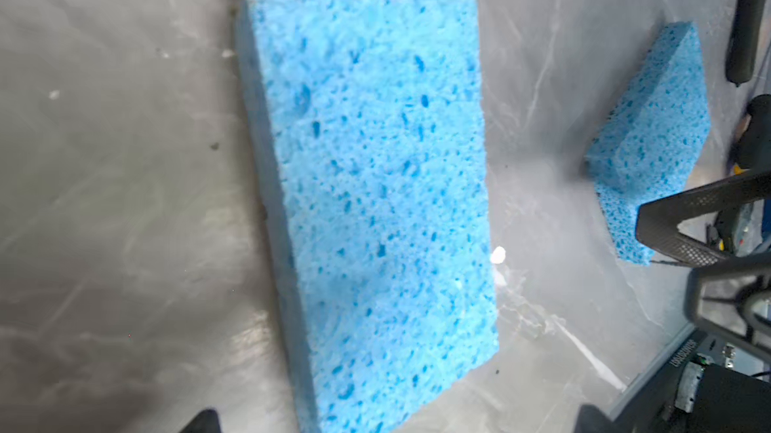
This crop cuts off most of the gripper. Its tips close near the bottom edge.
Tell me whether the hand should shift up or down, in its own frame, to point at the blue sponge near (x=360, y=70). up
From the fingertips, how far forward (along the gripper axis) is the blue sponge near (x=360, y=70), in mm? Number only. 55
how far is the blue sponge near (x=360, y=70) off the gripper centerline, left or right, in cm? 1.1 to the left
